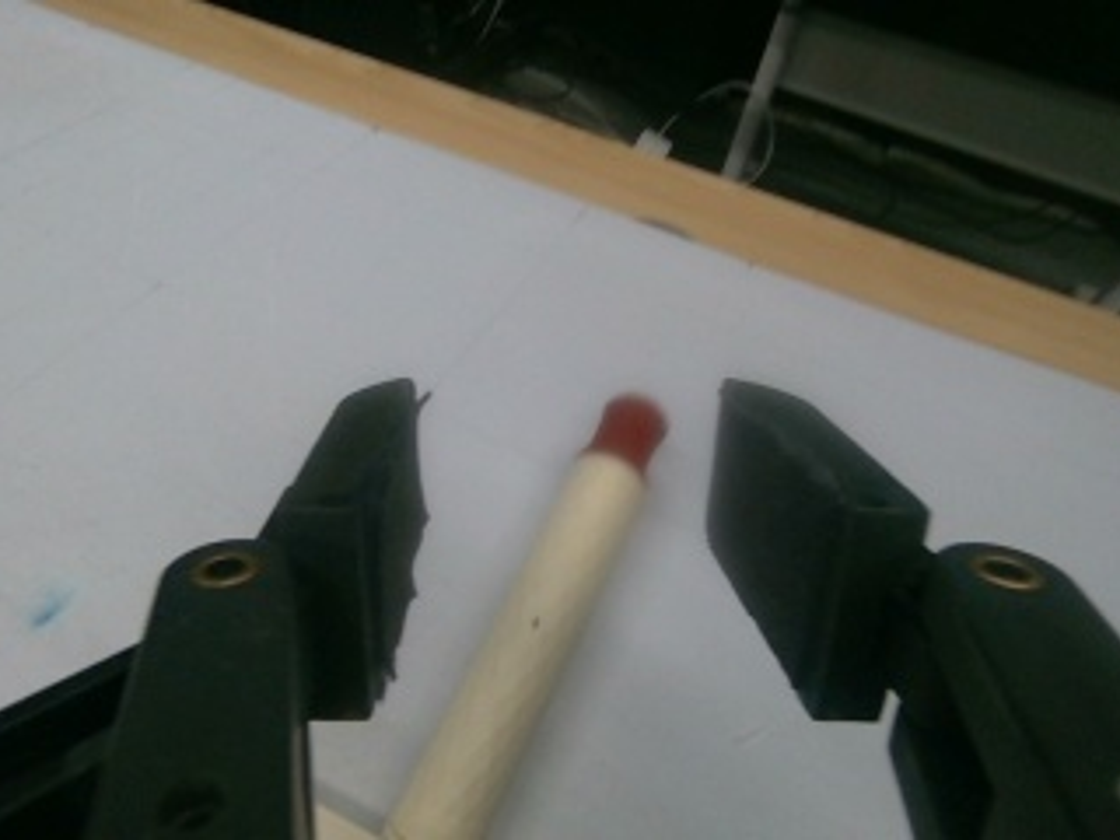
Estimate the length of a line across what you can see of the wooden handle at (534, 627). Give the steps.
Physical size ≈ 2.0 cm
Edge pixels: (501, 610), (573, 647)
Apparent size = √((573 - 501)² + (647 - 610)²) = 81 px
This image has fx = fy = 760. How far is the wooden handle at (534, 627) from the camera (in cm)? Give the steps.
Depth = focal length · physical size / apparent size = 760 · 2.0 / 81 = 18.8 cm
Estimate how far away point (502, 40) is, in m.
1.743
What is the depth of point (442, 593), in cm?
22.0
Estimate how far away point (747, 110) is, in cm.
144.7
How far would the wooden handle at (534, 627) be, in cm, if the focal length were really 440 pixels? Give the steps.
Depth = focal length · physical size / apparent size = 440 · 2.0 / 81 = 10.9 cm
